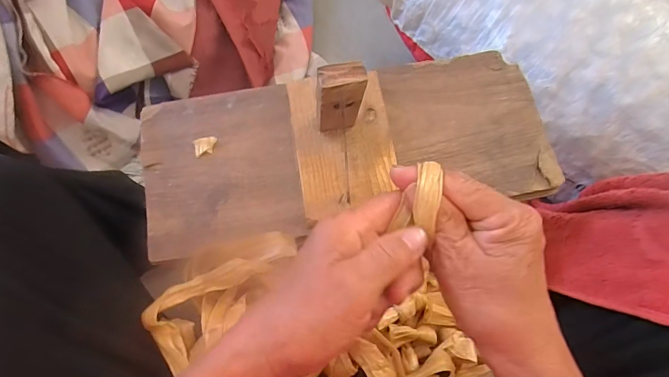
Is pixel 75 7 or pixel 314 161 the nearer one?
pixel 314 161

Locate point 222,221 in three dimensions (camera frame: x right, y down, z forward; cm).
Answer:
(-10.3, 3.0, 37.9)

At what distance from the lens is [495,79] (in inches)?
16.73

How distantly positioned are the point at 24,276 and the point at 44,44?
0.432 meters

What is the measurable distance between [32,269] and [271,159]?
206mm

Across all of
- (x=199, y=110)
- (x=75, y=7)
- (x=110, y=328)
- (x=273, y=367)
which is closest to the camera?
(x=273, y=367)

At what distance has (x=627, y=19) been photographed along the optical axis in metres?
0.509

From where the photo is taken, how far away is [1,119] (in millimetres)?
524

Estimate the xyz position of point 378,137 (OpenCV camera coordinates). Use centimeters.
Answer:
(4.1, -4.7, 38.5)

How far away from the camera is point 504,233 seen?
0.228 metres

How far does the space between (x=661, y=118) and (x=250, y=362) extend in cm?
53.2

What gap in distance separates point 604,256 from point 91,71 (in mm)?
665

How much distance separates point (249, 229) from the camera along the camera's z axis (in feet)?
1.241

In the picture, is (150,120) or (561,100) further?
(561,100)

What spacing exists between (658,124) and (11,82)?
2.604 ft

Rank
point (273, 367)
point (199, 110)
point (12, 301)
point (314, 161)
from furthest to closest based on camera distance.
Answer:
point (199, 110)
point (314, 161)
point (12, 301)
point (273, 367)

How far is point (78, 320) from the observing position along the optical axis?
0.278 meters

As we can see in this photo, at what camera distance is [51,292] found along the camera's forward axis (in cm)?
26.9

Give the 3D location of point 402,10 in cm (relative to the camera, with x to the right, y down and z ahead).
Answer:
(10.7, -27.9, 64.6)

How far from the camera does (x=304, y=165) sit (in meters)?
0.373

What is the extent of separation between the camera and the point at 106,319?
0.292 m

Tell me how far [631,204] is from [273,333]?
1.229ft

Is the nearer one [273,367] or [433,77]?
[273,367]
